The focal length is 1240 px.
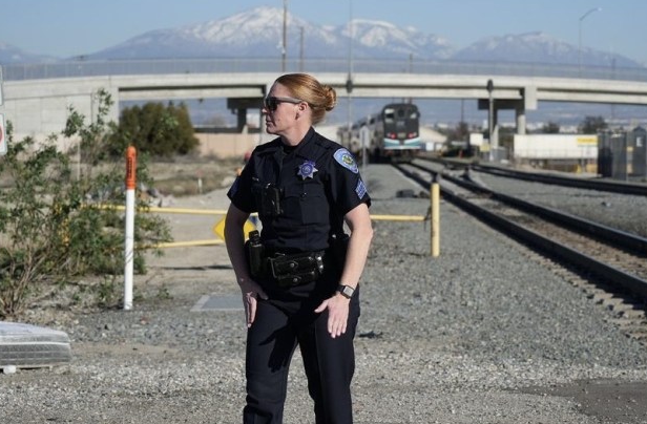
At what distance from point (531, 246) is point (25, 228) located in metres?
12.4

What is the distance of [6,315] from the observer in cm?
1323

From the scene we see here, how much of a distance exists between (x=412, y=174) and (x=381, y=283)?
150 feet

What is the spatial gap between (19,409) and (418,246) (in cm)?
1563

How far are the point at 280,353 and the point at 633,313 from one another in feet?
30.1

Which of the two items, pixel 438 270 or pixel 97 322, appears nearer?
pixel 97 322

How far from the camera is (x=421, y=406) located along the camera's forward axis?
8390 mm

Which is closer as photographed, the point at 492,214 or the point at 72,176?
the point at 72,176

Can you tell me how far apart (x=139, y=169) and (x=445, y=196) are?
27959 millimetres

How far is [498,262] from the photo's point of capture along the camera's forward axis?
19991 millimetres

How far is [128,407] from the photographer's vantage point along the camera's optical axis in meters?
8.46

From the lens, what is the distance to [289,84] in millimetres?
5443

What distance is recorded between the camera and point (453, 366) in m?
10.2

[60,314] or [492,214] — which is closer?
[60,314]

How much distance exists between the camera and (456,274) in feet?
59.9

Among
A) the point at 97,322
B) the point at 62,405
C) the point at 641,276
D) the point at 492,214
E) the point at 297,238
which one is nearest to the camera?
the point at 297,238

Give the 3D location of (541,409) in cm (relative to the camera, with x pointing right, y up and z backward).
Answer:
(146, -133, -825)

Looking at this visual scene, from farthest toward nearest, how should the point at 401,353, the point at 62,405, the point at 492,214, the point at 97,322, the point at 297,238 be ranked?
1. the point at 492,214
2. the point at 97,322
3. the point at 401,353
4. the point at 62,405
5. the point at 297,238

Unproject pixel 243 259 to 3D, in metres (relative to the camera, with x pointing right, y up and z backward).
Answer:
(-0.36, -0.21, -5.51)

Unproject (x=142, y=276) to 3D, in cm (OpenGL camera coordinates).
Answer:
(-269, -96, -1853)

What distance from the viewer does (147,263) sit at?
20886mm

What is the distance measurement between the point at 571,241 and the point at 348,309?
63.1ft

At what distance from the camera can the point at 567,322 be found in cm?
1309
